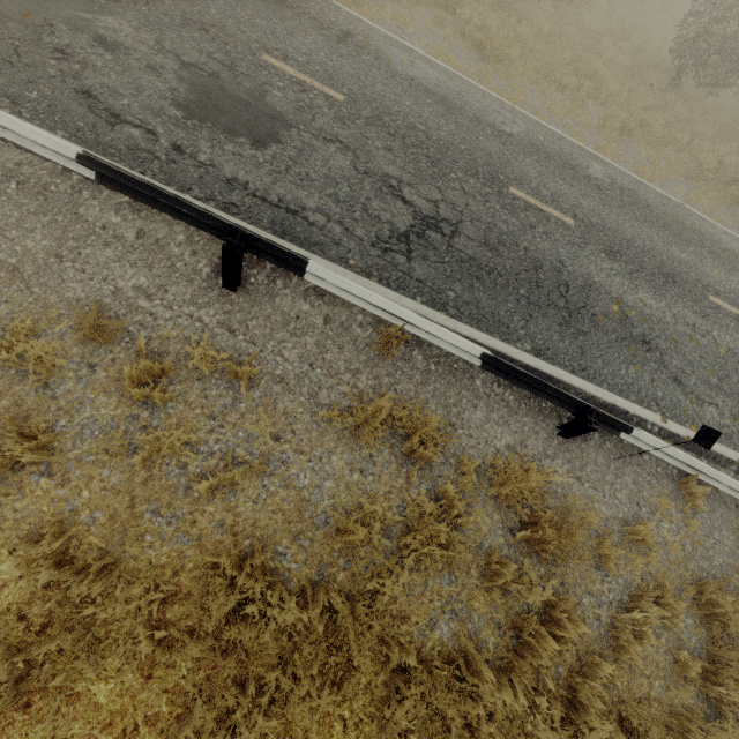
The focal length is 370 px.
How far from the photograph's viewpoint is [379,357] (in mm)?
4910

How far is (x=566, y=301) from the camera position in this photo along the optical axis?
20.7 feet

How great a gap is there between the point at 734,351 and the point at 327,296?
8.16m

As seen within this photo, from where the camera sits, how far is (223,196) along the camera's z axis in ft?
16.3

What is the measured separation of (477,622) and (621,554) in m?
2.33

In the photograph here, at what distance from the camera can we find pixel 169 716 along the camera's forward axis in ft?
9.93

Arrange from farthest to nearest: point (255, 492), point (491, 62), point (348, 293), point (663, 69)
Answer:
point (663, 69) > point (491, 62) > point (348, 293) > point (255, 492)

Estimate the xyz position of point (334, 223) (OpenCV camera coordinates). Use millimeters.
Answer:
(-513, -2129, 5387)

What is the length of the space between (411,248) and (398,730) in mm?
5549

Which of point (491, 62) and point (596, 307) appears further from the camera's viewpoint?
point (491, 62)

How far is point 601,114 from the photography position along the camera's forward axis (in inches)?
437

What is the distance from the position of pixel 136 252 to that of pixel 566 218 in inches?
295

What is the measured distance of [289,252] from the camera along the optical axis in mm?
4160

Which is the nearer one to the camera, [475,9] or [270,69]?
[270,69]

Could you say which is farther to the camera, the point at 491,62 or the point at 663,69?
the point at 663,69

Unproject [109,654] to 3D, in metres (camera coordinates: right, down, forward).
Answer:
(-2.09, 2.28, 2.96)

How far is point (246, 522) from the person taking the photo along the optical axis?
11.9ft

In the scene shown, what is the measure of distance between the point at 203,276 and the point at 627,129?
12770 mm

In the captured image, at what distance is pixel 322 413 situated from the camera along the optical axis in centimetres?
420

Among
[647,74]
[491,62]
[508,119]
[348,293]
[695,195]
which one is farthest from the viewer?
[647,74]

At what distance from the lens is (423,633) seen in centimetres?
378

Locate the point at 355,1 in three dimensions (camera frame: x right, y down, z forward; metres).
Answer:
(-0.34, -8.70, 8.74)

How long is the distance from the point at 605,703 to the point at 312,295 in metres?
5.84
